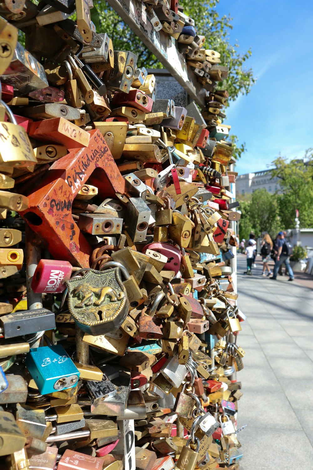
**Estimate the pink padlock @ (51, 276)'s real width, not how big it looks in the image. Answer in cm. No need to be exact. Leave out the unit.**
4

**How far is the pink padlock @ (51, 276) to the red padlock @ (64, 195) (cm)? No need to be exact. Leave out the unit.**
8

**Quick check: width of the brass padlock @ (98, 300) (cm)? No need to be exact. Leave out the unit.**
6

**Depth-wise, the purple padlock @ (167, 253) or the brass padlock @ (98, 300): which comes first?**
brass padlock

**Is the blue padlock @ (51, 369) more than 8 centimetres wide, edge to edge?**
Nope.

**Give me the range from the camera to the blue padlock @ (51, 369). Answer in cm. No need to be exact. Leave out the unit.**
45

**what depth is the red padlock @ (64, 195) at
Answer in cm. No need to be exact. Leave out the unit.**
47

